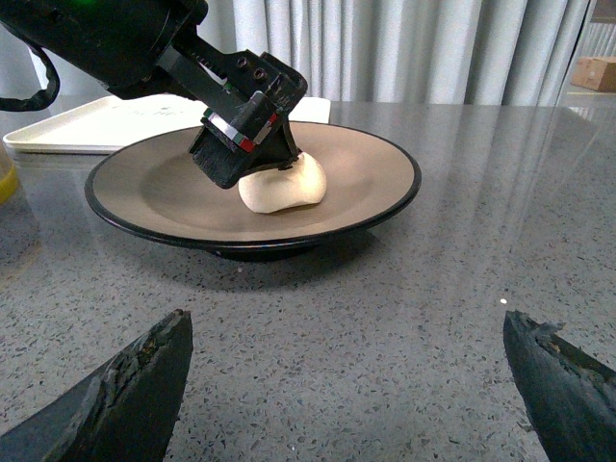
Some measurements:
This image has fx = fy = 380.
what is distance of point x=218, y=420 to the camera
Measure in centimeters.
Approximately 15.2 centimeters.
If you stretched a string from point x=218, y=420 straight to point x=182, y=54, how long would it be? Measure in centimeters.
Approximately 17.4 centimeters.
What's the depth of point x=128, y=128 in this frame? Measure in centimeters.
Approximately 51.6 centimeters.
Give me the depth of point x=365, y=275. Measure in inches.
Approximately 9.3 inches.
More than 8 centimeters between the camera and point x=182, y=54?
Yes.
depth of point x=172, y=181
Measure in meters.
Approximately 0.287 meters.
